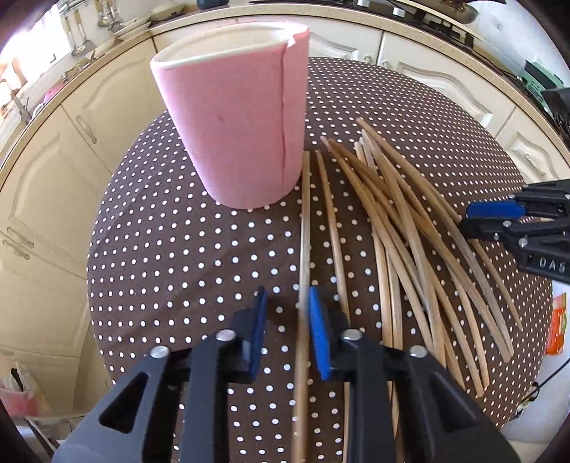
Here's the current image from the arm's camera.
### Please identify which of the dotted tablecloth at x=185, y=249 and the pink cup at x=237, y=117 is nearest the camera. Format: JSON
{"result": "pink cup"}

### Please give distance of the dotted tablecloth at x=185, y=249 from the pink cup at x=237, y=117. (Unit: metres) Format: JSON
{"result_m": 0.10}

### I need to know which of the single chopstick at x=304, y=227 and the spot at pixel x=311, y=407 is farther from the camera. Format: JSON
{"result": "single chopstick at x=304, y=227"}

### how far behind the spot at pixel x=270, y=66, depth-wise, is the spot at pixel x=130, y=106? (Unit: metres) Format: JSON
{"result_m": 0.48}

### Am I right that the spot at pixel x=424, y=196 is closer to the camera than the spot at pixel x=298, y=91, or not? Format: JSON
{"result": false}

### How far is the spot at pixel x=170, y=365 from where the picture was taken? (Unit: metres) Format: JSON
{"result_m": 0.06}

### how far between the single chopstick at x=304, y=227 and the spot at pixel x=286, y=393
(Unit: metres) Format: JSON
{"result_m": 0.10}

